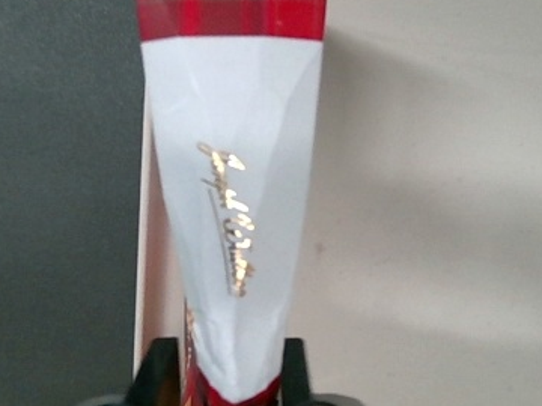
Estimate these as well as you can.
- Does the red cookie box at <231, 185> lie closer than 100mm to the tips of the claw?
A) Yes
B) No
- A
